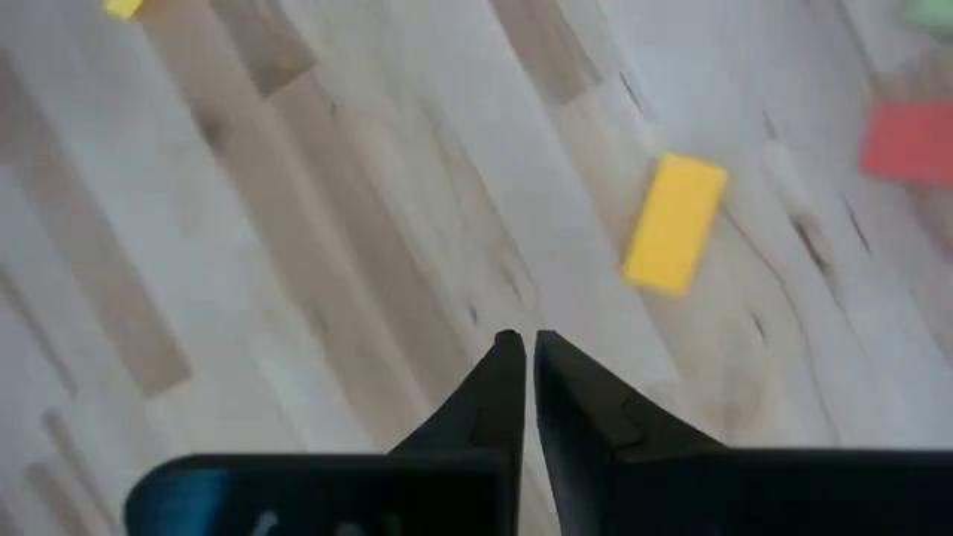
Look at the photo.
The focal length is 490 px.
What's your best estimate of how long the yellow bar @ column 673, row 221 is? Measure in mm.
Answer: approximately 62 millimeters
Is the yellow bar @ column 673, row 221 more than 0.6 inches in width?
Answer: yes
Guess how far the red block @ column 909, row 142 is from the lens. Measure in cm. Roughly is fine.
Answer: approximately 20 centimeters
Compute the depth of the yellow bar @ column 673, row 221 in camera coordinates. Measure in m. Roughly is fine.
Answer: approximately 0.22 meters
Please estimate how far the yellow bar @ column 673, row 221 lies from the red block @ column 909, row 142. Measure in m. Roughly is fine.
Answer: approximately 0.10 meters
